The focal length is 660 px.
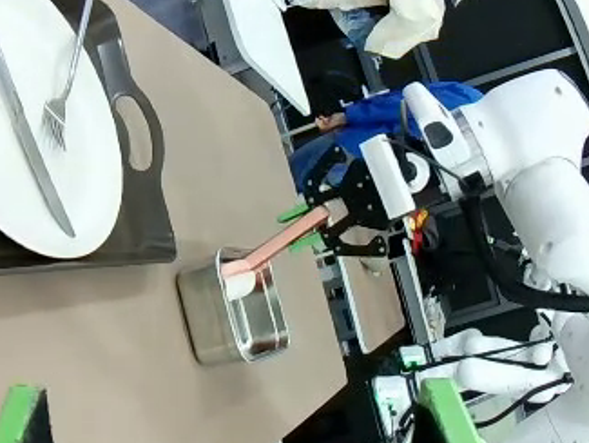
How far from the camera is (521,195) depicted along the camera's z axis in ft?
2.165

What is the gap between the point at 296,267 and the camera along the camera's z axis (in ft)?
3.820

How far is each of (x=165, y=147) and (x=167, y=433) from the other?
1.128ft

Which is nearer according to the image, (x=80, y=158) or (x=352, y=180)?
(x=80, y=158)

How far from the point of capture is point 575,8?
177.75 inches

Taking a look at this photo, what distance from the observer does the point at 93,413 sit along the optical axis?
1.583 feet

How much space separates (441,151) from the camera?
2.087ft

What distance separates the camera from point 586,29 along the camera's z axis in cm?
449.2

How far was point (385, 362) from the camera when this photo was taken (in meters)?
2.341

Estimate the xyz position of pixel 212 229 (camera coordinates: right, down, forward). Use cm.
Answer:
(-10.3, 1.0, 83.5)

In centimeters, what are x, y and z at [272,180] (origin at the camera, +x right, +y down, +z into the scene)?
(-3.9, -7.4, 119.9)

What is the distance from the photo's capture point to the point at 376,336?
2.402m

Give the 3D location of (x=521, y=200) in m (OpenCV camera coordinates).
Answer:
(0.237, -0.021, 0.661)

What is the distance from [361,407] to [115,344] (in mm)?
1647

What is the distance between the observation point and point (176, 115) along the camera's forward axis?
83.3cm

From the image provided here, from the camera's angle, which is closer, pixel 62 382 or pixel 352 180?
pixel 62 382

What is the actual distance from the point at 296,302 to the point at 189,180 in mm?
363

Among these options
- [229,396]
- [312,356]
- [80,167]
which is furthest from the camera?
[312,356]

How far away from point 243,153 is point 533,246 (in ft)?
1.797

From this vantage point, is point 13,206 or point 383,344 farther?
point 383,344

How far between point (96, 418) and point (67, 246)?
0.451 ft

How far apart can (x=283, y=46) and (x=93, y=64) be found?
1.252m

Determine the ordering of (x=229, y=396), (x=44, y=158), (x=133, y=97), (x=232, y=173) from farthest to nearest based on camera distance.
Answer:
(x=232, y=173), (x=229, y=396), (x=133, y=97), (x=44, y=158)
